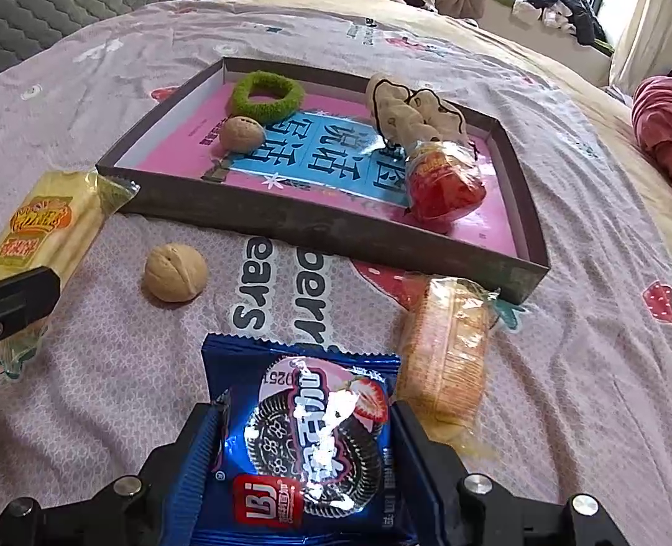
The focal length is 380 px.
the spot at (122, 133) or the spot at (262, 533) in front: The spot at (262, 533).
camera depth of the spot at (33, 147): 261 millimetres.
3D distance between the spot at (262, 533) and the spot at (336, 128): 323 millimetres.
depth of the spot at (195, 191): 217 millimetres.
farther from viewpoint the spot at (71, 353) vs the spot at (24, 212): The spot at (71, 353).
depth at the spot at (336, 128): 334 millimetres.
